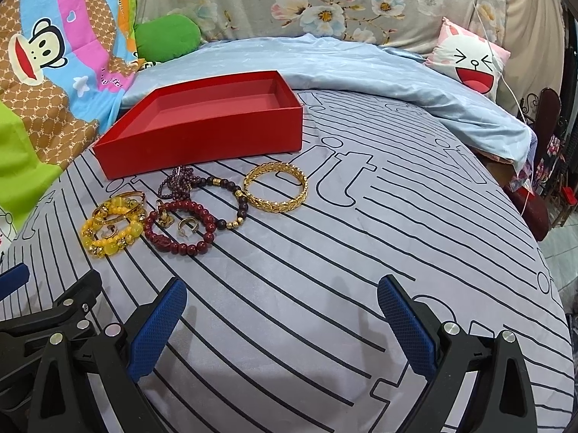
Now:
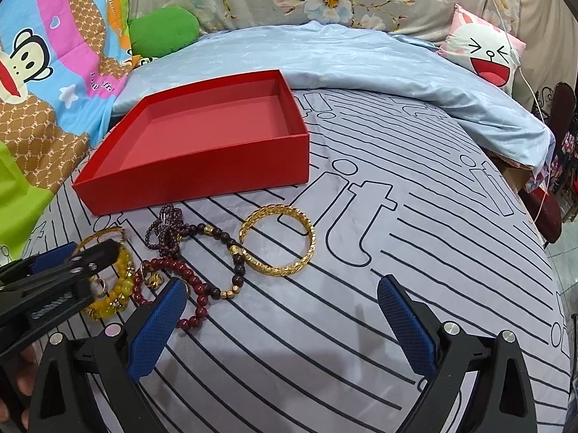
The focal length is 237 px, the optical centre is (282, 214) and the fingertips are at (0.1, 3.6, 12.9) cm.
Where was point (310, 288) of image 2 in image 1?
[304, 220]
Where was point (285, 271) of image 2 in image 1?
[283, 205]
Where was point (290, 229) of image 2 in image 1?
[286, 181]
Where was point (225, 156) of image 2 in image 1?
[231, 124]
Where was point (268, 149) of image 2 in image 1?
[268, 118]
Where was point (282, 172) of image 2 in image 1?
[279, 140]
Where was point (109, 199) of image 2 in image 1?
[125, 162]
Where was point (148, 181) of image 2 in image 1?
[165, 143]
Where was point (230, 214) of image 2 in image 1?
[235, 171]
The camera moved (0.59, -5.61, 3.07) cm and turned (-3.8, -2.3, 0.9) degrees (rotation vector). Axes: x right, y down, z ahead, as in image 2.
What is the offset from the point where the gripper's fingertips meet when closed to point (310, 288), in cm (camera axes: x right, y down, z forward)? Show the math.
Match in image 1: (304, 220)
Lens distortion: small
With the camera's turn undone = (304, 220) rotated by (3.8, 2.3, -0.9) degrees = (314, 204)
Parallax in y = 204 - 288 = -84 px
Pixels from centre = 204 - 214 = -10 px
Depth = (focal length * move down - pixels from centre * move ahead) / parallax = (237 * (-5.61) - (-10) * 3.07) / (-84) = (-1329.57 - (-30.7)) / (-84) = -1298.87 / (-84) = 15.5 cm
Right of the camera: about 1.9 cm
Down from the camera: about 5.0 cm
Offset = (right, down, depth) - fingertips = (1.9, 5.0, 15.5) - (0.1, 3.6, 12.9) = (1.8, 1.4, 2.6) cm
Between the fingers? no
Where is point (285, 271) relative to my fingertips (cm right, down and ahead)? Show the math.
Match in image 1: (283, 205)
Lens distortion: small
With the camera's turn undone = (283, 205) rotated by (3.8, 2.3, -0.9) degrees = (292, 189)
Parallax in y = 189 - 271 = -82 px
Pixels from centre = 189 - 214 = -25 px
Depth = (focal length * move down - pixels from centre * move ahead) / parallax = (237 * (-5.61) - (-25) * 3.07) / (-82) = (-1329.57 - (-76.75)) / (-82) = -1252.82 / (-82) = 15.3 cm
Right of the camera = (x - centre x) * depth / focal length = (285 - 282) * 15.3 / 237 = 0.2 cm
Down from the camera = (y - centre y) * depth / focal length = (271 - 214) * 15.3 / 237 = 3.7 cm
Offset = (right, down, depth) - fingertips = (0.2, 3.7, 15.3) - (0.1, 3.6, 12.9) = (0.1, 0.1, 2.4) cm
Between the fingers? no
